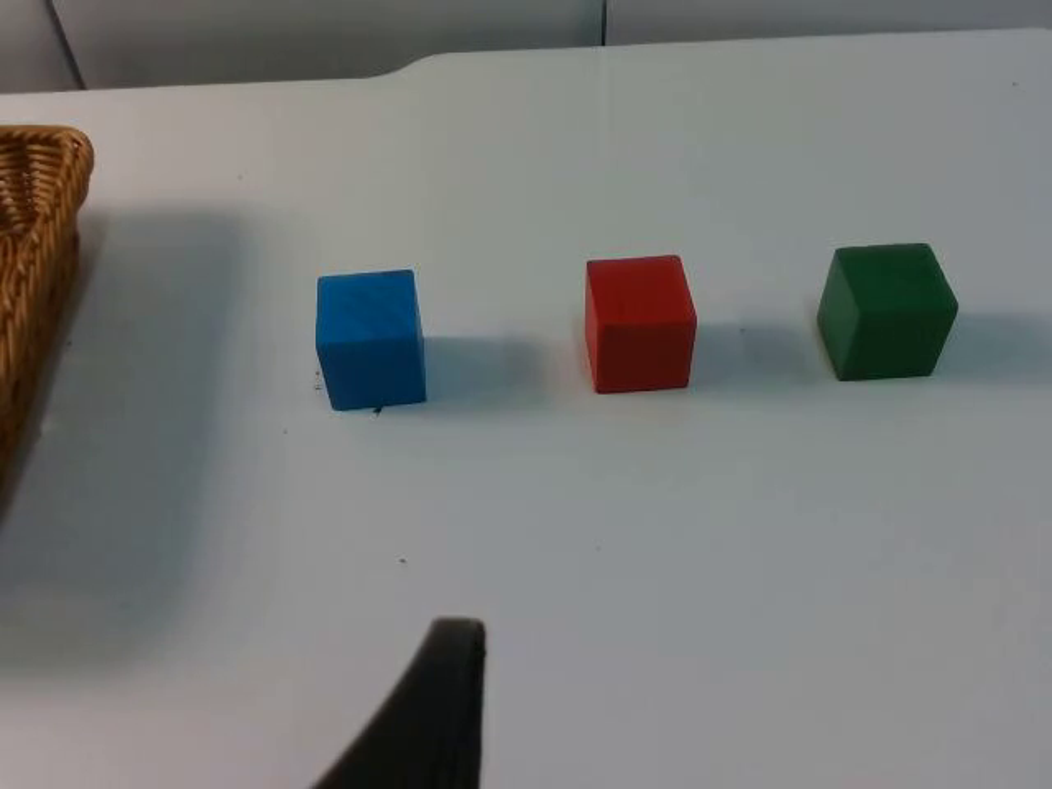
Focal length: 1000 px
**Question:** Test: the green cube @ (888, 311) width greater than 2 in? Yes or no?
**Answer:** Yes.

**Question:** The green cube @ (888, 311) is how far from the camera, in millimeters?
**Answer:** Somewhere near 472 mm.

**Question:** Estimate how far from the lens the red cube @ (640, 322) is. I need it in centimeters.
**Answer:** Around 47.2 cm.

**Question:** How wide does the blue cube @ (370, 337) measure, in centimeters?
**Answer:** About 4.9 cm.

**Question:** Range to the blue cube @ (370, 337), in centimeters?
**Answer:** 47.3 cm from the camera.

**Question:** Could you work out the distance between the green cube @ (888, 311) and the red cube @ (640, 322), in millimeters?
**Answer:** Straight line: 116 mm.

